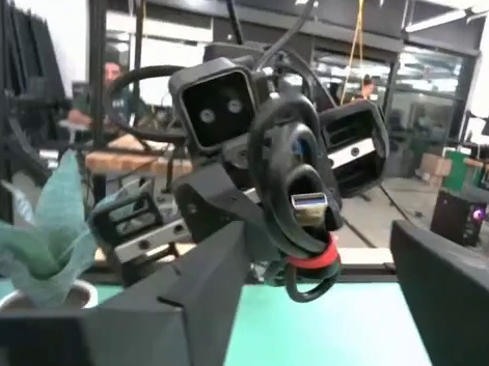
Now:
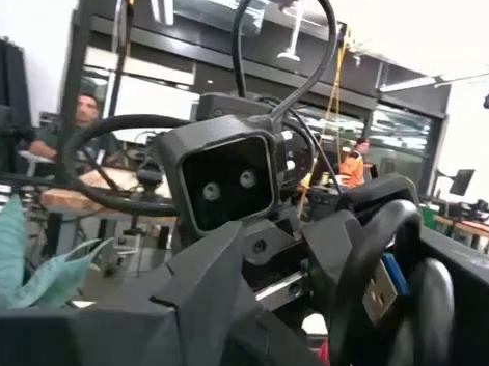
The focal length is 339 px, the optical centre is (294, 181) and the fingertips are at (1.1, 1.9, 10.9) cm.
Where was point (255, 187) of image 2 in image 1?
[242, 112]
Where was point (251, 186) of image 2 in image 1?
[238, 111]
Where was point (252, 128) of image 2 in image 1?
[235, 65]
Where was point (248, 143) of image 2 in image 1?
[232, 77]
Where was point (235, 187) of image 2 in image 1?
[226, 112]
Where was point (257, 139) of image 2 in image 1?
[238, 73]
